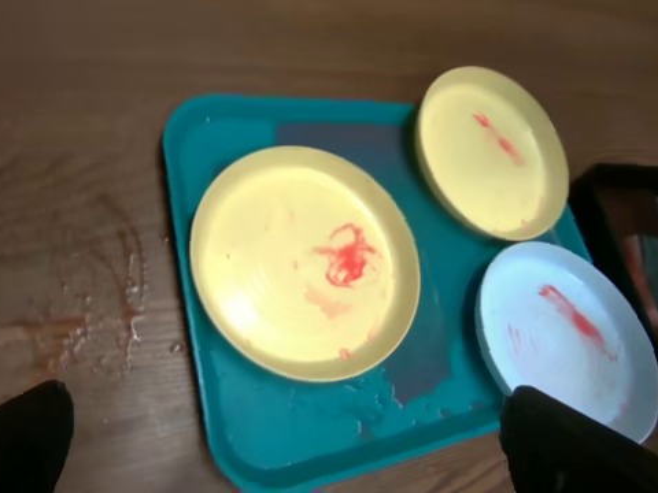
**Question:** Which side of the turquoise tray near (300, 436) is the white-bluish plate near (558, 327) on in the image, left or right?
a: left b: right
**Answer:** b

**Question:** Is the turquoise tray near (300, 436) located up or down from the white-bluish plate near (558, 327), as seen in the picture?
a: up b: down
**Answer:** b

